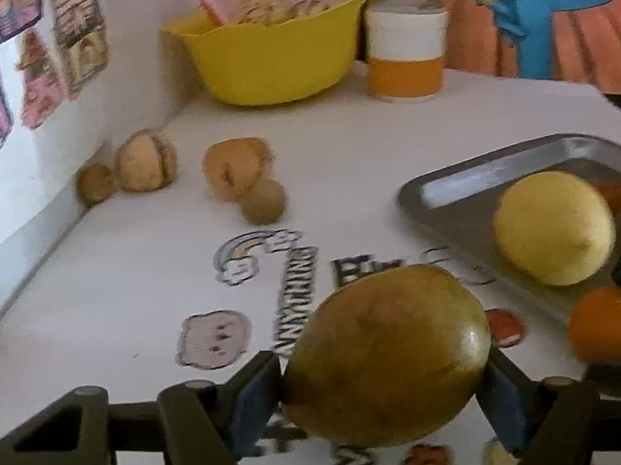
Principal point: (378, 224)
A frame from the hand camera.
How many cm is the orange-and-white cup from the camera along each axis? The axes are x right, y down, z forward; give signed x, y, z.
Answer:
(2.7, -20.4, 45.3)
